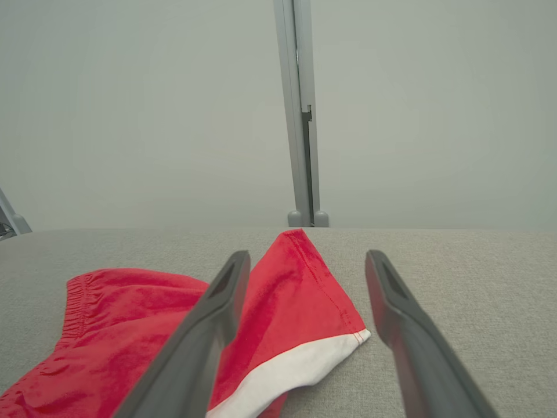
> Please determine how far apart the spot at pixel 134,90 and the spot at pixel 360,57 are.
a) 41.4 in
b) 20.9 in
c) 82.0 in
b)
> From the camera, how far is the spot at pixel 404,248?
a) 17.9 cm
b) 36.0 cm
b)
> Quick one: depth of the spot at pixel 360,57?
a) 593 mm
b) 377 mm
a)
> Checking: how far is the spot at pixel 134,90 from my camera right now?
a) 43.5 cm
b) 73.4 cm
b)
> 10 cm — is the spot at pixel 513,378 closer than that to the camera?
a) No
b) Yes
a)
